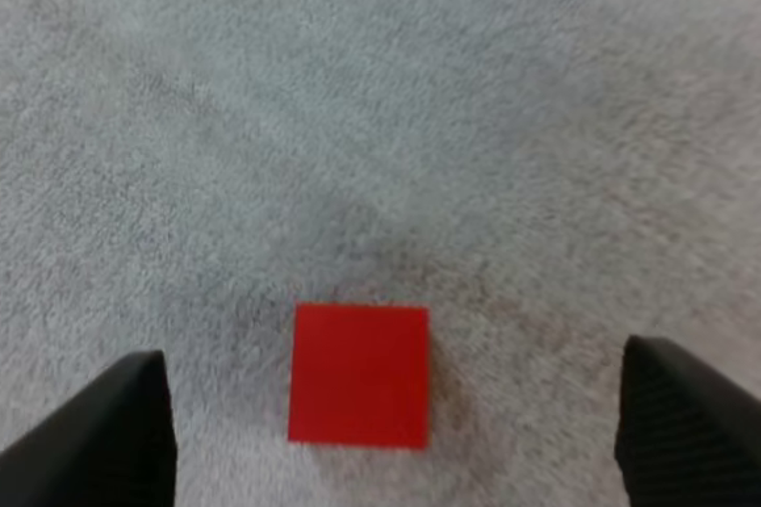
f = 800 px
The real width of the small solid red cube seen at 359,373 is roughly 4 cm.
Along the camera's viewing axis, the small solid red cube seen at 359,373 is 21 cm out.
